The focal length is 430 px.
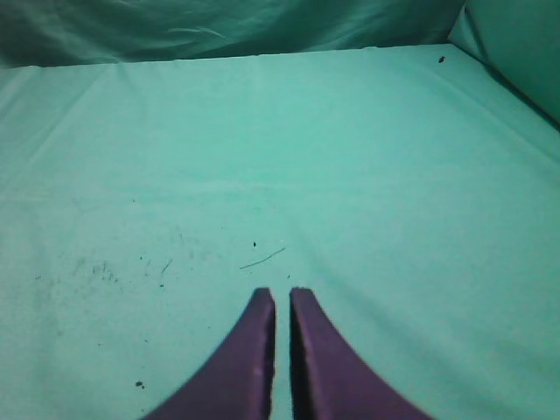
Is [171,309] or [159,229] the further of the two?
[159,229]

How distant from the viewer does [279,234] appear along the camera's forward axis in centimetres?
34.0

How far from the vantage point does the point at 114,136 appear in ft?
1.619

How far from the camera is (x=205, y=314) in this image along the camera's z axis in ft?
0.933

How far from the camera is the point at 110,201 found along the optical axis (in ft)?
1.284

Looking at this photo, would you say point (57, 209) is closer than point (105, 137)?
Yes

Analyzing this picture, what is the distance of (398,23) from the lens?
0.667 meters

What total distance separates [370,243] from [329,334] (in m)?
0.244

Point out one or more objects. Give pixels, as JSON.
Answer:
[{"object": "thin thread", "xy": [264, 260]}]

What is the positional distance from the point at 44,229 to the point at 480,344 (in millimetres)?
342

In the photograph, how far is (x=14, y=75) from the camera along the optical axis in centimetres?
68.1

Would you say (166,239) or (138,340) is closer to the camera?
(138,340)

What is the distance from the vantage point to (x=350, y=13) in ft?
2.165

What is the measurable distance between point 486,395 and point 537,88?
372mm

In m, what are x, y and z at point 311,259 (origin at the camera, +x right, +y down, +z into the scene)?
(0.022, 0.048, 0.317)

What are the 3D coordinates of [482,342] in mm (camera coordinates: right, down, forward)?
(118, 87, 255)

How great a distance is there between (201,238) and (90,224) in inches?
3.99

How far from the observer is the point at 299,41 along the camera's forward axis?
0.687m
